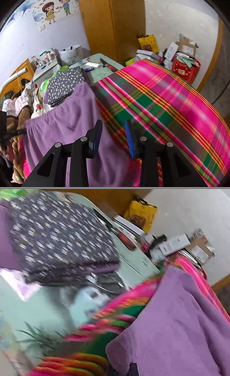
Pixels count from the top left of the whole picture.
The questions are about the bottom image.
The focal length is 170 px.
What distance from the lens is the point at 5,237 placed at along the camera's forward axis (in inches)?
10.03

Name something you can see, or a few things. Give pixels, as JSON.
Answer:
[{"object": "purple garment", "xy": [179, 336]}]

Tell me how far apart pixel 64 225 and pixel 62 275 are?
0.106m

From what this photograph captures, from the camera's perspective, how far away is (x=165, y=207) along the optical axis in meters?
1.301

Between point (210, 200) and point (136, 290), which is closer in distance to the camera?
point (136, 290)

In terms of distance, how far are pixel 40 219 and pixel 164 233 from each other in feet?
4.091

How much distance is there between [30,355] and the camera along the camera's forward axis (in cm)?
21.0

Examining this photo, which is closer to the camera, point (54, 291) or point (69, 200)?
point (54, 291)

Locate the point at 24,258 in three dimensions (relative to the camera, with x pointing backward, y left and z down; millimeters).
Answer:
(-252, 147, -47)

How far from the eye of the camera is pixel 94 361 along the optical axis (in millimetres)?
144

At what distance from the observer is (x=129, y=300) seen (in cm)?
28.0

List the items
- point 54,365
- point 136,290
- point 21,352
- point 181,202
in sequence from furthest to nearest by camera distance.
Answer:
point 181,202
point 136,290
point 21,352
point 54,365

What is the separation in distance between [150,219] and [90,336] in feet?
4.252

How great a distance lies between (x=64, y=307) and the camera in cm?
30.2

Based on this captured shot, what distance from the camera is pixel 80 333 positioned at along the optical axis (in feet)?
0.775

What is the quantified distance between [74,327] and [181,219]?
1310 mm

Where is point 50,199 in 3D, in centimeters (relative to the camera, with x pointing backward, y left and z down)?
(-34.2, 14.7, -19.9)

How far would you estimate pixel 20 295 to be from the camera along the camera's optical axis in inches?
10.22
